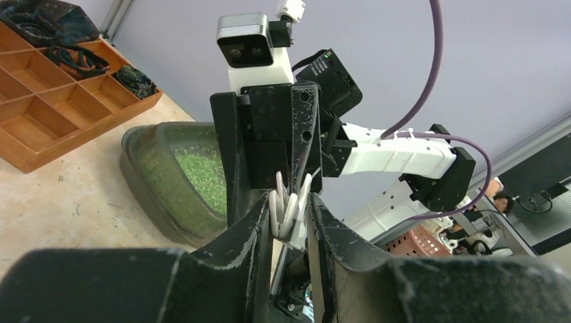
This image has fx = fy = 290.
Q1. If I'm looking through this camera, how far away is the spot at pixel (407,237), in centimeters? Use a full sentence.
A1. The estimated depth of the spot at pixel (407,237) from the camera is 91.6 cm.

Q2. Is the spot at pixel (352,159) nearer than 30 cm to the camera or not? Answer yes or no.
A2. No

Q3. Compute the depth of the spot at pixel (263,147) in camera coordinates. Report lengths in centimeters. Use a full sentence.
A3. In this image, the depth of the spot at pixel (263,147) is roughly 27.2 cm.

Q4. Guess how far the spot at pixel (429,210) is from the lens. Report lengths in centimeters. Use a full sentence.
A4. From where the picture was taken, the spot at pixel (429,210) is about 50.9 cm away.

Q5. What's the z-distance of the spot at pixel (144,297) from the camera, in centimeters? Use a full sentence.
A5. Relative to the camera, the spot at pixel (144,297) sits at a depth of 3.3 cm.

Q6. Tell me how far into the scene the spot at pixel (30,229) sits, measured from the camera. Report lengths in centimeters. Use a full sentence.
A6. The camera sees the spot at pixel (30,229) at a depth of 38.2 cm.

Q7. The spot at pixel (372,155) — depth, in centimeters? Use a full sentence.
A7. The spot at pixel (372,155) lies at roughly 41.1 cm from the camera.

